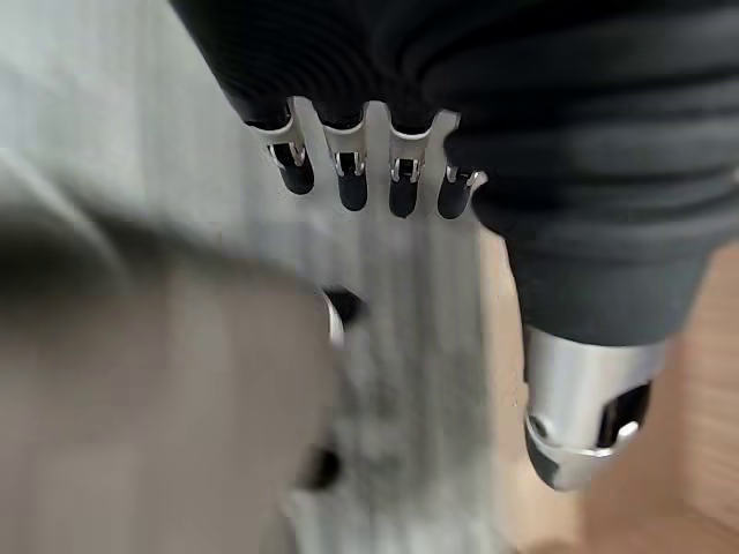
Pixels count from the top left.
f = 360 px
How much farther from the viewer is point 443,464 than point 89,249, in inches?
Answer: 17.4 in
What's the range from the camera to point 125,192, in inches?
Answer: 20.2 in
Along the optical axis, what's the offset from point 534,329 to point 335,446, in inches?
Answer: 19.4 in
distance camera point 127,196
I need it in inches.
Answer: 20.3 in
From point 443,464, how far is point 127,196, in inches?
Answer: 24.6 in
How far does the camera sit from point 60,206, in inches?
Answer: 6.4 in
Quick check: how far is point 125,192 from point 534,329, in inches?
Answer: 24.0 in
How far would I have to move to get from point 89,249 to point 335,446 in a straight line, in inches?
Answer: 19.2 in
